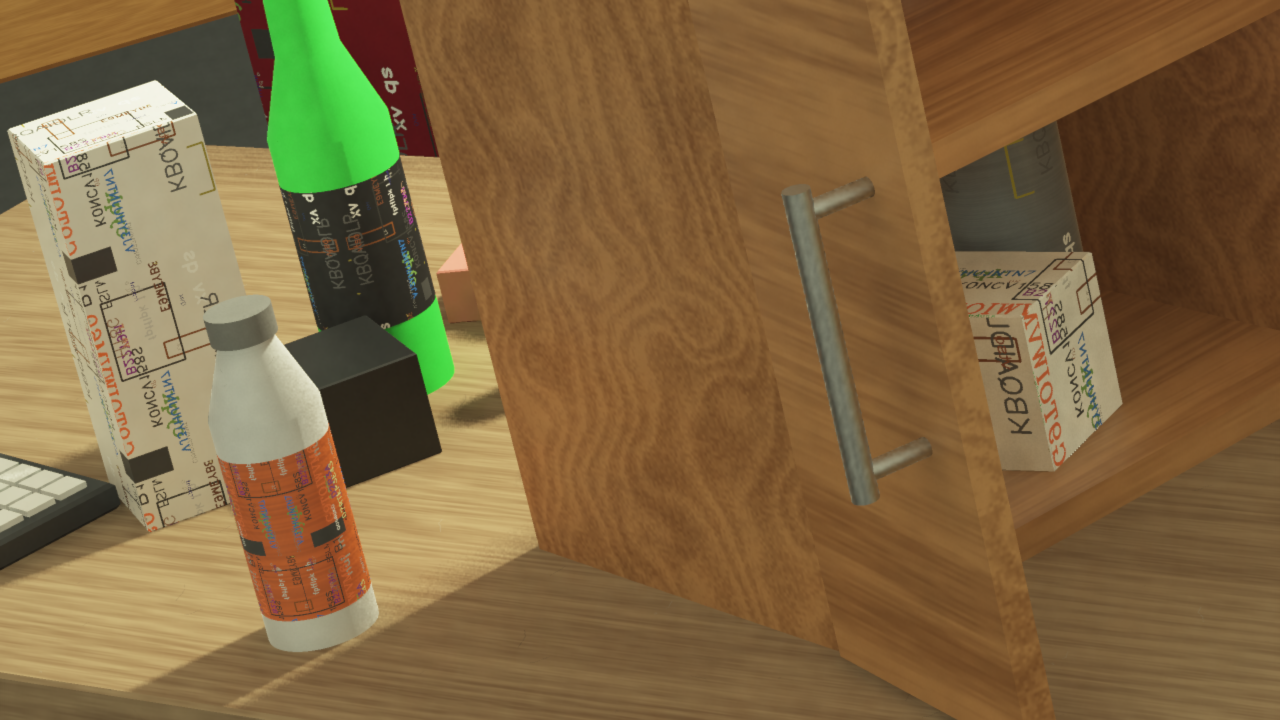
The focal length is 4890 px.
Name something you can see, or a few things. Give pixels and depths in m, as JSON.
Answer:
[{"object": "box", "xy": [369, 397], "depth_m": 2.286}]

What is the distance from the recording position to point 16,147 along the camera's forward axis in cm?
228.4

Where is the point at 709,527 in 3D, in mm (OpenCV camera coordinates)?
(29, 70, 2054)

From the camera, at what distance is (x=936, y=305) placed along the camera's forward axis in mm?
1808

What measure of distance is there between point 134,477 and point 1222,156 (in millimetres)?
530

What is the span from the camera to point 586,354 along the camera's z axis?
2077mm

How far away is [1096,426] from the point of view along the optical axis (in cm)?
212.0

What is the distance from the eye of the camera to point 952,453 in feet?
6.031

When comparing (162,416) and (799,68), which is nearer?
(799,68)

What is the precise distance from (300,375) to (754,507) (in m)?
0.219

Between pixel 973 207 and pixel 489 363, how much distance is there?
349mm

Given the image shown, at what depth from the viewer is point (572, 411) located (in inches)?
82.92

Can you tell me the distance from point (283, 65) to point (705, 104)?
45.2 centimetres

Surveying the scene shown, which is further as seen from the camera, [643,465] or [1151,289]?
[1151,289]

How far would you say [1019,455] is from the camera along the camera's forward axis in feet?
6.874

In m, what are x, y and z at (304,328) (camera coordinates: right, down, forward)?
(-0.172, -0.016, 2.507)

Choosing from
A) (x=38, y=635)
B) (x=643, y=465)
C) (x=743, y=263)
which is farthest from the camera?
(x=38, y=635)

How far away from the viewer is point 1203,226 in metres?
2.192
